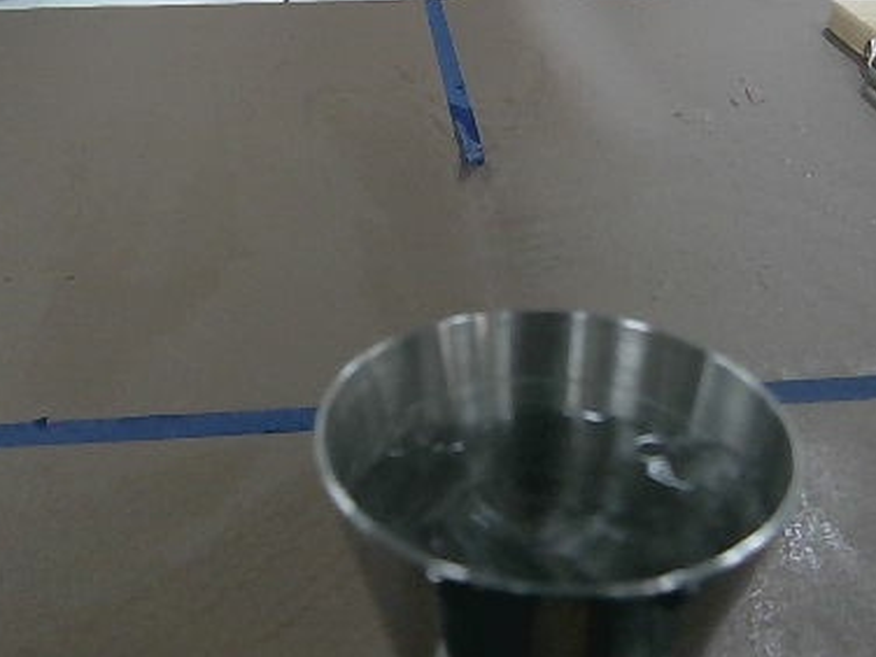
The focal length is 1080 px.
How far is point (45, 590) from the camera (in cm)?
24.4
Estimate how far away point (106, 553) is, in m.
0.25
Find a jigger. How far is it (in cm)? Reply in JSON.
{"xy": [564, 490], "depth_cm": 20.3}
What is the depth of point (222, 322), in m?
0.34
